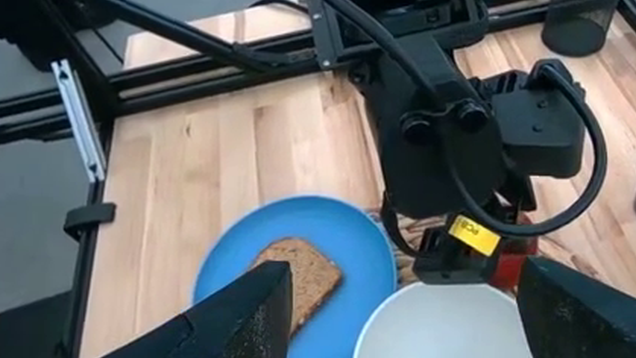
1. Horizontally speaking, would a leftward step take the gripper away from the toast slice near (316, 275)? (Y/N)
N
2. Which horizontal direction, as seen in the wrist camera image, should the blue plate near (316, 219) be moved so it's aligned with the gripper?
right
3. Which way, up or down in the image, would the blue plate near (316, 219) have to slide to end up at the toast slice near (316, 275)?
down
